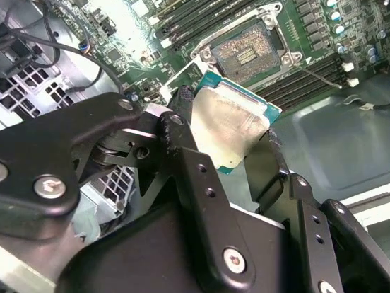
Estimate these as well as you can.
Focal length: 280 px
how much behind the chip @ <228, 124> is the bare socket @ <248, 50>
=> about 14.3 cm
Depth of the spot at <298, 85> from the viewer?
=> about 30.8 cm
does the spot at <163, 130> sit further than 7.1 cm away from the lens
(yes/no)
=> yes
